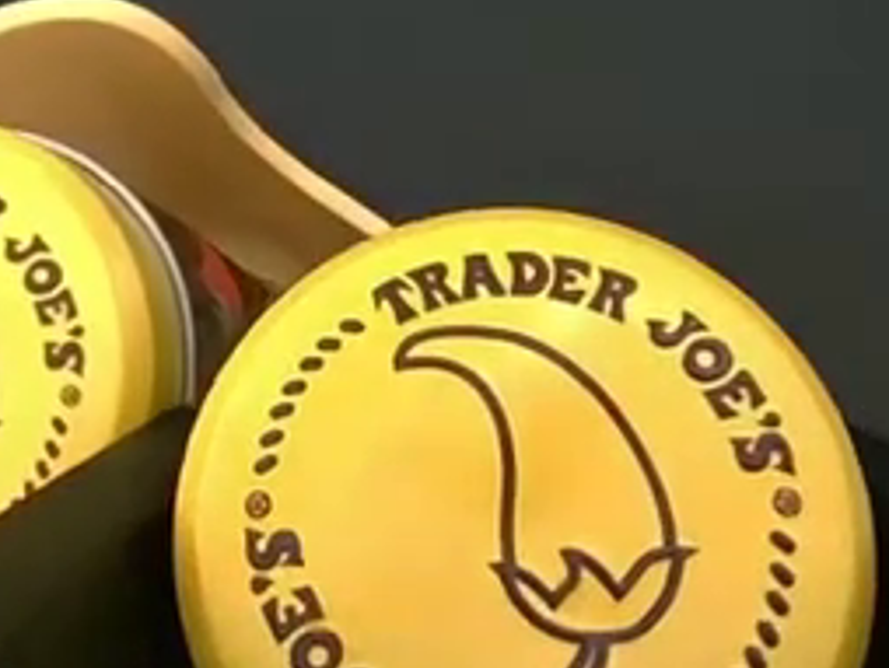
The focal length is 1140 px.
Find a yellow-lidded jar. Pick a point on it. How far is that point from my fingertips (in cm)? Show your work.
Where the fingertips would meet: pixel (474, 465), depth ≈ 11.0 cm
Yellow-lidded jar: pixel (519, 543), depth ≈ 7.4 cm
Ahead = object depth - fingertip depth = 7.4 - 11.0 = -3.6 cm
Right of the fingertips ≈ 0.0 cm
Down from the fingertips ≈ -0.1 cm
Distance = √(ahead² + right² + down²) = √((-3.6)² + 0.0² + (-0.1)²) = 3.6 cm
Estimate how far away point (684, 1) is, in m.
0.21
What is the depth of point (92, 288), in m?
0.10
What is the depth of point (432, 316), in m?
0.08
